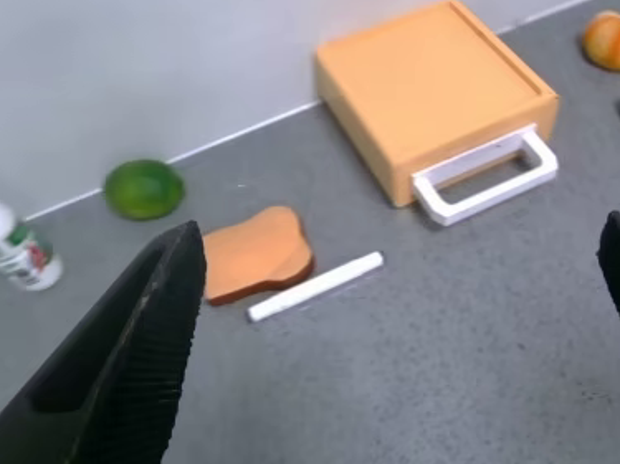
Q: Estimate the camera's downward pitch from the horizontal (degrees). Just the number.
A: 54
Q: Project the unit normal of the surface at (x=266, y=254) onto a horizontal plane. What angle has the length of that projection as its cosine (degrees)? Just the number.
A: 89
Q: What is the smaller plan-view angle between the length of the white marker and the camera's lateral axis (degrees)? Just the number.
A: 22
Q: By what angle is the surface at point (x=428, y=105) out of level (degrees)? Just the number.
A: 1
